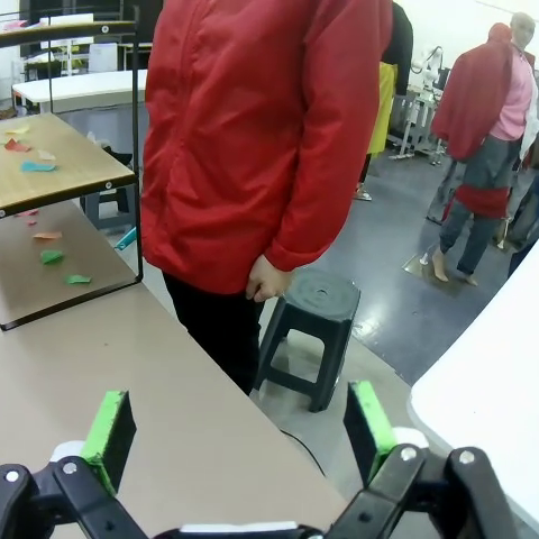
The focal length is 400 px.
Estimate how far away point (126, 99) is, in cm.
169.3
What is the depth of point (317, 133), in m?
0.57
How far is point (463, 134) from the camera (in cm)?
175.0
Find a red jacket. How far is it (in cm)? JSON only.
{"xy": [261, 94], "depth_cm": 56.0}
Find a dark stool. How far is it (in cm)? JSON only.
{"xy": [318, 308], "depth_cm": 125.7}
